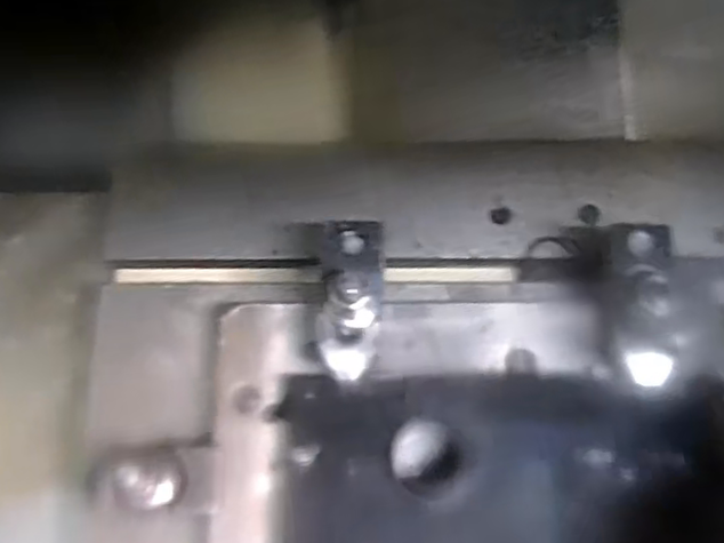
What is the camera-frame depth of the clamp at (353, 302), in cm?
45.6
